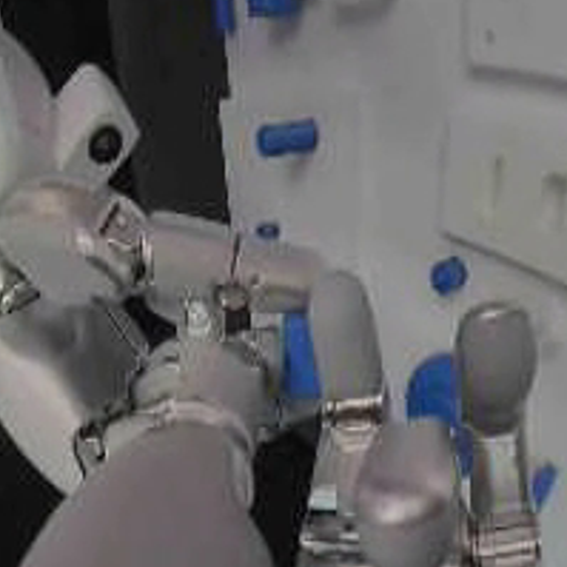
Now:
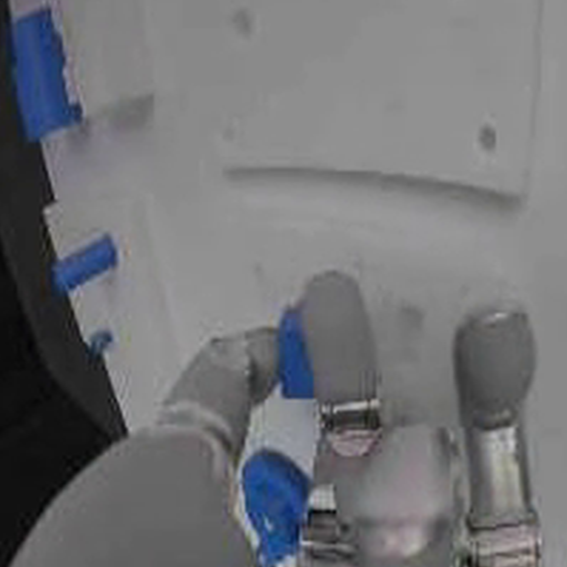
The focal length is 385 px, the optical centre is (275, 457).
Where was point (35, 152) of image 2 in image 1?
[218, 45]
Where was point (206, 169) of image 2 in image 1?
[447, 67]
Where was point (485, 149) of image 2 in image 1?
out of view
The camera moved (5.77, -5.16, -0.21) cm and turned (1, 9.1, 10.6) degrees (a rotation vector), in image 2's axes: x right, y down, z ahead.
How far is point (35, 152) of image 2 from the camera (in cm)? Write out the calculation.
Match in image 1: (218, 45)
Lens distortion: too large to triangulate
Estimated depth ≈ 25.5 cm
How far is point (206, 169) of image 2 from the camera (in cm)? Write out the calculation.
Match in image 1: (447, 67)
Lens distortion: too large to triangulate
Estimated depth ≈ 14.2 cm
